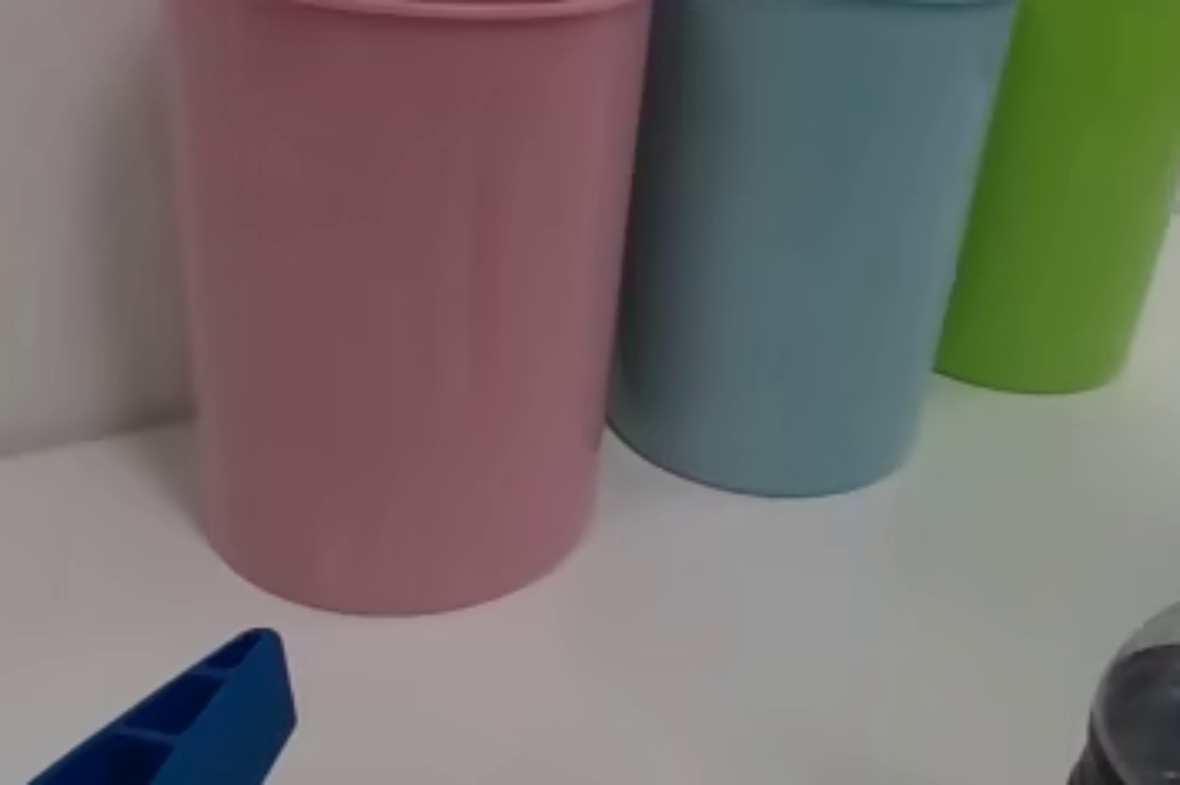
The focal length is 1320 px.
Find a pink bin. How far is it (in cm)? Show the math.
Location: (402, 195)
Edges: (185, 255), (620, 255)
Span in the image = 620 - 185 = 435 px
Real span: about 14.3 cm
Distance = focal length * real span / span in the image = 1320 * 14.3 / 435 = 43.4 cm
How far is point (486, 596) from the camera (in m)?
0.480
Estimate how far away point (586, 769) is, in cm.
41.9
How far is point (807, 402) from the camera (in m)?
0.550
